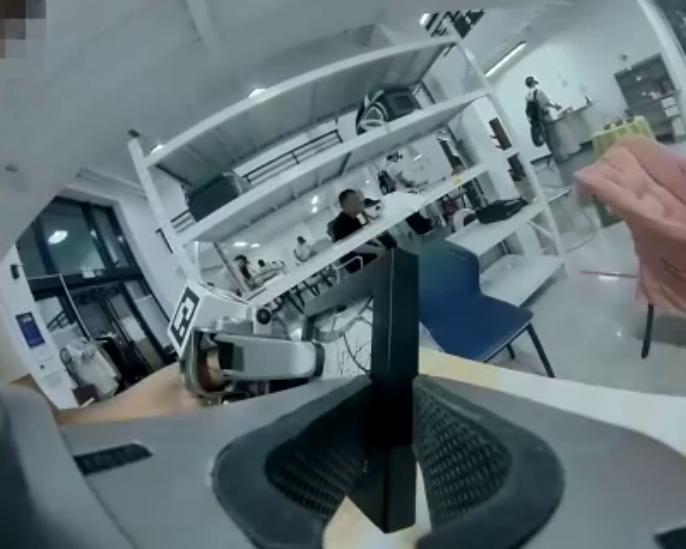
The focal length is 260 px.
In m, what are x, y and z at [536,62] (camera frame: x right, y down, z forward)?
(3.520, -4.058, 3.066)

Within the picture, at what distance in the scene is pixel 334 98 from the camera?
144.5cm

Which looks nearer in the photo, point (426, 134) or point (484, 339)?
point (484, 339)

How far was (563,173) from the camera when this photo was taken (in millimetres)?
3229

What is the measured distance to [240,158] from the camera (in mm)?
1648

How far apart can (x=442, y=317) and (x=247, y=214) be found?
118.8 centimetres

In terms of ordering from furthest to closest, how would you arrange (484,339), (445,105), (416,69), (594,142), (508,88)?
(508,88) > (594,142) > (416,69) > (445,105) > (484,339)

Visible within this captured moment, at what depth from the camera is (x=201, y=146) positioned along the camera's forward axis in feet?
3.987

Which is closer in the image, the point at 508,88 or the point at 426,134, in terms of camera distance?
the point at 426,134

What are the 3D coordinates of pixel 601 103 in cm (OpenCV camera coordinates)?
(426.4, -288.6, 243.5)

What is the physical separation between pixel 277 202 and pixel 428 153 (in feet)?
11.621

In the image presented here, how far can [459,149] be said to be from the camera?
1869mm

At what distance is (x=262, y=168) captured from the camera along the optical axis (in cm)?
687.5

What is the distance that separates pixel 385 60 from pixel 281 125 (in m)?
0.757

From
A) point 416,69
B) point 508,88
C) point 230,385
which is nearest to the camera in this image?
point 230,385

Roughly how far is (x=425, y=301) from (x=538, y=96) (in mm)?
5163

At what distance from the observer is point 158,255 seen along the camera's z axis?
6.610m

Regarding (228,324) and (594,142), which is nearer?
(228,324)

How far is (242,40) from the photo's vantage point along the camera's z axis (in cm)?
157.6

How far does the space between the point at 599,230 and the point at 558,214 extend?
72.8 cm

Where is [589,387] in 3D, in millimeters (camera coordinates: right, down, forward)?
(308, 159, 230)

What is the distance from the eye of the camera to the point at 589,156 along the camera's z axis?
9.685 ft

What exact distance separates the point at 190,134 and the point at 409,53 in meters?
1.311
